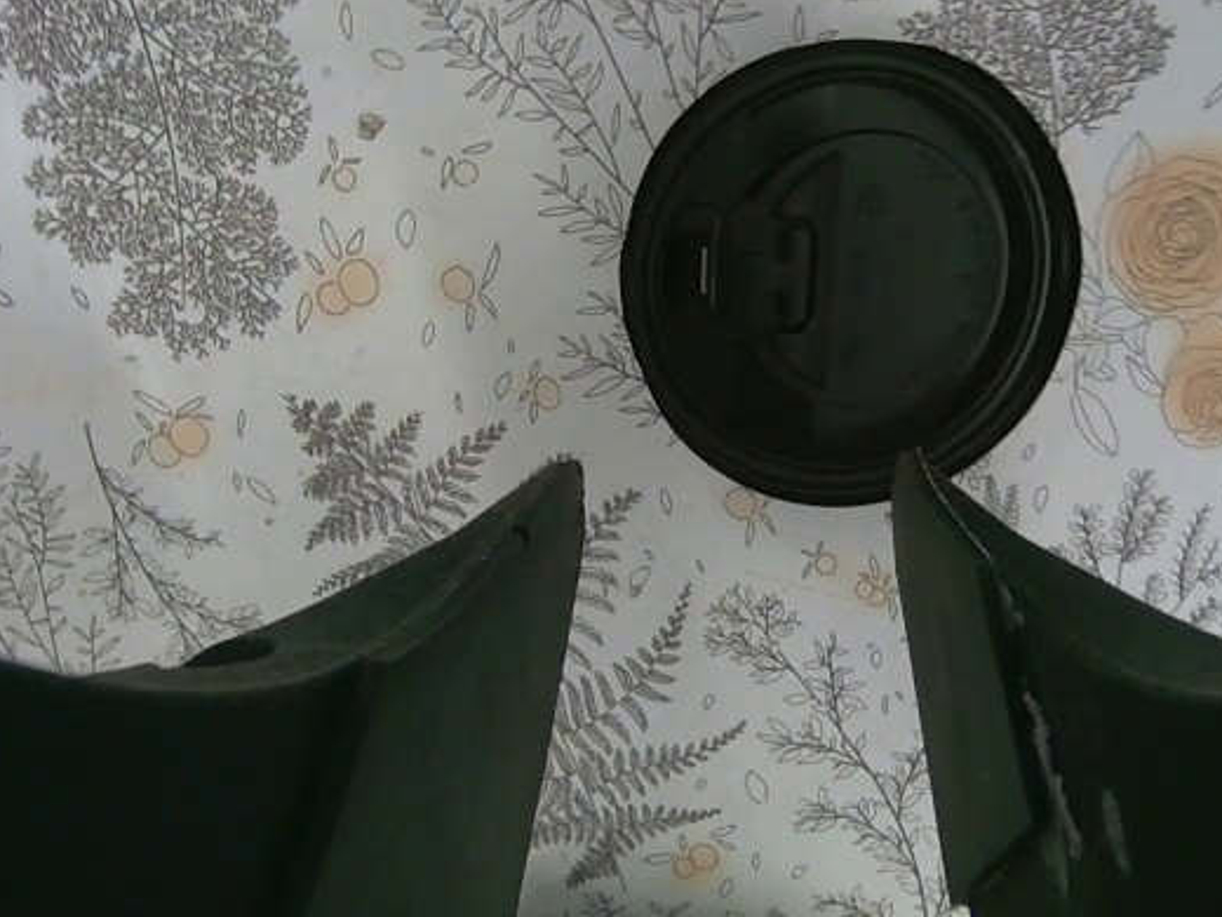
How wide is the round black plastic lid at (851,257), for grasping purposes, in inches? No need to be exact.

About 4 in

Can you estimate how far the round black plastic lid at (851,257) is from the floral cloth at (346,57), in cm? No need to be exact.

About 12 cm

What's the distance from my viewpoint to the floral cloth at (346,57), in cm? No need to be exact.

About 21 cm

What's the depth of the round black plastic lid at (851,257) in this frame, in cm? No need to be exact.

About 19 cm

